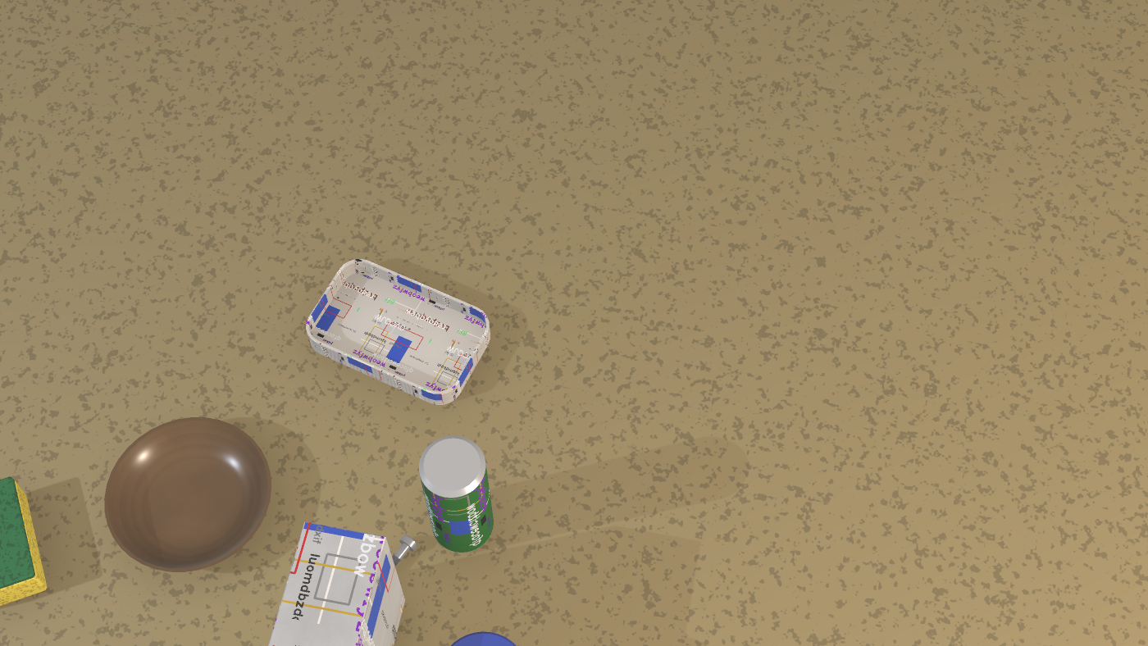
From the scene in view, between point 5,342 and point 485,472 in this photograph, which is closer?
point 485,472

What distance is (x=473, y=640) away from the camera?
122.0cm

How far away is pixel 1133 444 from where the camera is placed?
140.2 cm

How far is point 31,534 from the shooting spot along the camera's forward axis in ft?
4.431

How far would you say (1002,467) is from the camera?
1393 millimetres

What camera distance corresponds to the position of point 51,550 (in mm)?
1360

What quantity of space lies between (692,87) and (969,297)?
34.7cm

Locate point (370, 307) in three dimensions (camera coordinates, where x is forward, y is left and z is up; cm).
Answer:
(146.7, 18.9, 1.4)

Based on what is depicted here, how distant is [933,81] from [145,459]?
845mm

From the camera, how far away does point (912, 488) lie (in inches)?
54.48

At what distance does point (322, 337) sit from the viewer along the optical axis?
1.453 meters

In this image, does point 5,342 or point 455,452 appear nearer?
point 455,452

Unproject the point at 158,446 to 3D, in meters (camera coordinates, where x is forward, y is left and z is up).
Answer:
(1.388, 0.364, -0.108)

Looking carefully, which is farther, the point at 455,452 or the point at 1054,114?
the point at 1054,114

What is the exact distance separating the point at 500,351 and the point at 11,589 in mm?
465

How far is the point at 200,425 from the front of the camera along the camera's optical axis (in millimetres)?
1389

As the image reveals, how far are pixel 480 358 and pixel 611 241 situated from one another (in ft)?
0.568

